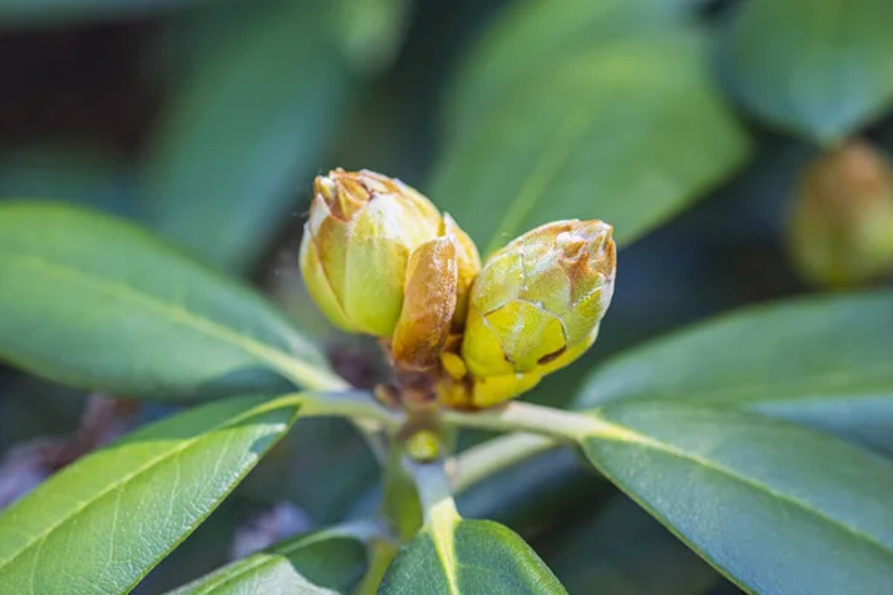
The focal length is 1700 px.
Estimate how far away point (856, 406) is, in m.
0.257
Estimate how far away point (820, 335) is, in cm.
27.2
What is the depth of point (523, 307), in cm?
21.0
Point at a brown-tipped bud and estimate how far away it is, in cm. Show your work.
Position in the image: (532, 311)
Edges: (456, 403), (605, 223)
Span in pixels = √((605 − 456)² + (403 − 223)²) = 234 px
Actual span ≈ 2.9 cm
Distance = focal length × actual span / span in pixels = 1700 × 2.9 / 234 = 21.1 cm
